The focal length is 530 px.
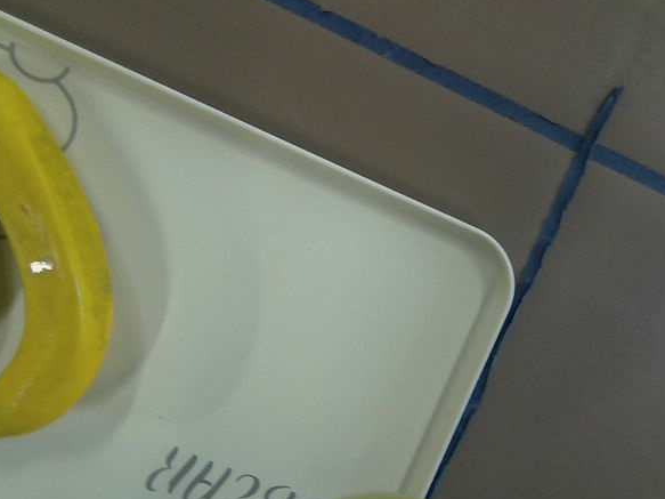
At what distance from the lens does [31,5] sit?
277 mm

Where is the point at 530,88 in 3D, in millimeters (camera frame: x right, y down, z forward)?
(112, -91, 298)

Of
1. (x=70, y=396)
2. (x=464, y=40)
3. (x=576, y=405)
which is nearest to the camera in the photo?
(x=70, y=396)

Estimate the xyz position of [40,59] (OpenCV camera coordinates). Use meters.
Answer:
(-0.152, -0.098, 0.278)

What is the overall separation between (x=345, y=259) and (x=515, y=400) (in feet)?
0.438

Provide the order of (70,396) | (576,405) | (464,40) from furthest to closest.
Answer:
1. (576,405)
2. (464,40)
3. (70,396)

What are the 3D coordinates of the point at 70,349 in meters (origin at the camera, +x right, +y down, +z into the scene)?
(-0.127, 0.049, 0.260)

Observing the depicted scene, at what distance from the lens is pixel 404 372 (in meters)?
0.305

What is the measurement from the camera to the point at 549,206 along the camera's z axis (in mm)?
305

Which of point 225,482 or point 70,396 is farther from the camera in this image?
point 225,482

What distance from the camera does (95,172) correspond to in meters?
0.285

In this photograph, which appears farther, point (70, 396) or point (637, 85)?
point (637, 85)

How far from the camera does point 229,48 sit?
11.22 inches

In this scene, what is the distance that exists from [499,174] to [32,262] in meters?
0.247

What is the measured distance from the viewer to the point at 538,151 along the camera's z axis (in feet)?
0.989

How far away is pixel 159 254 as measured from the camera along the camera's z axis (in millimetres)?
290

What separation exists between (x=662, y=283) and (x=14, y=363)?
1.178 ft

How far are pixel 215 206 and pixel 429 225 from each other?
0.390ft

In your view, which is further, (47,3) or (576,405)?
(576,405)

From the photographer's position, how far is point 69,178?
0.268m

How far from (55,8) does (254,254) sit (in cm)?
16.4

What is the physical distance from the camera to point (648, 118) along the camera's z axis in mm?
304

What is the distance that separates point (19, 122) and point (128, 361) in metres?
0.133
